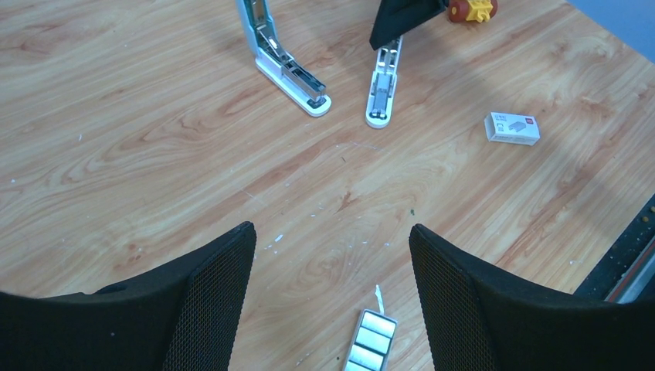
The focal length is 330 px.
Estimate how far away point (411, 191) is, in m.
0.34
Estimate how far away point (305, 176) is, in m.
0.33
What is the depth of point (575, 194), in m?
0.36
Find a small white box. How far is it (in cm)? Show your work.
Position in the image: (510, 127)
Endpoints: (485, 125), (538, 131)
Size in the image = √((538 − 485)² + (131 − 125)²) = 53 px
True size ≈ 5.8 cm
Depth = focal length × true size / size in the image = 330 × 5.8 / 53 = 36.1 cm
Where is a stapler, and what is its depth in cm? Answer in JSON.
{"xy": [278, 66], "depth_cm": 35.6}
